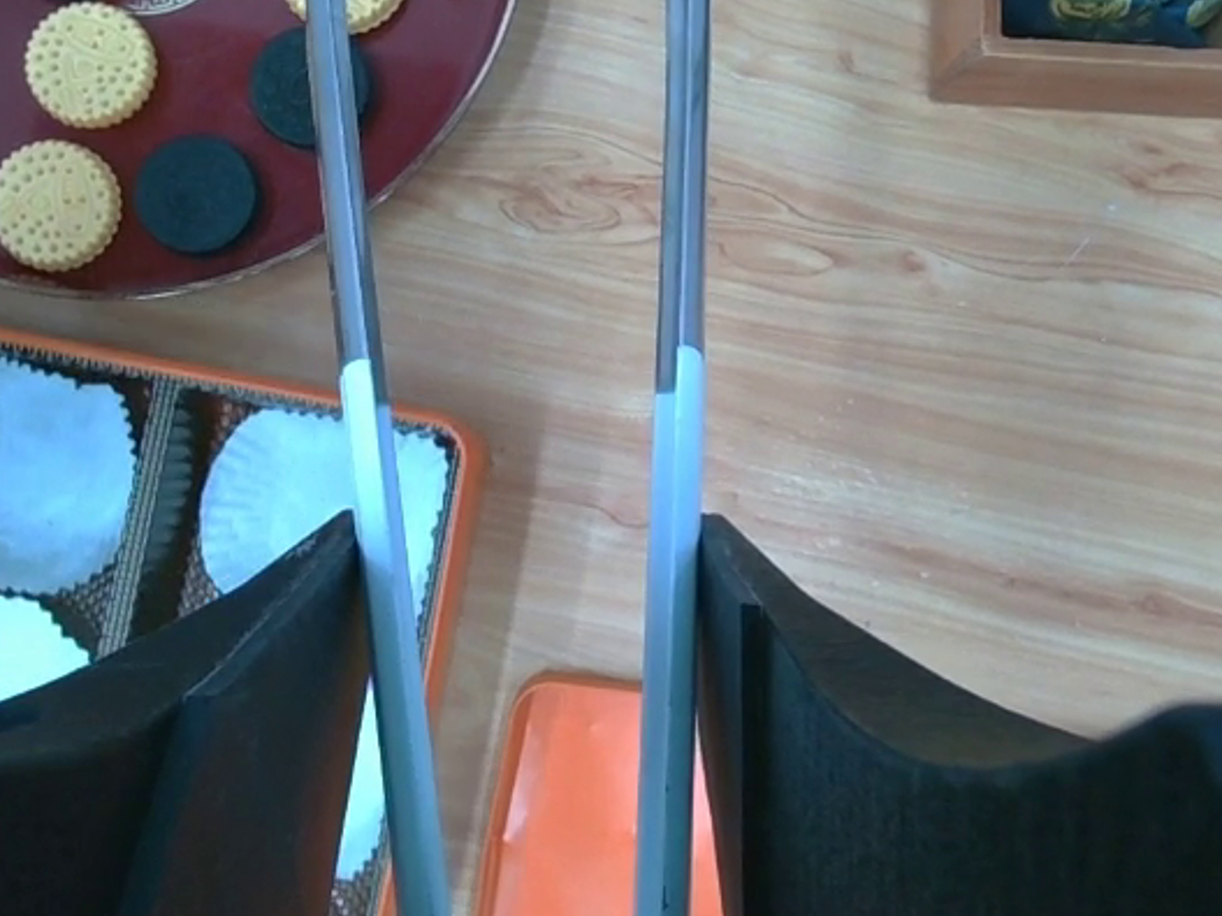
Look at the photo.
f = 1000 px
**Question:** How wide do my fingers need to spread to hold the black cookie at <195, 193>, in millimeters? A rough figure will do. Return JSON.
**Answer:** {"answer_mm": 46}

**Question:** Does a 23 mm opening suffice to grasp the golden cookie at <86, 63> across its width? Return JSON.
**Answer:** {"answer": false}

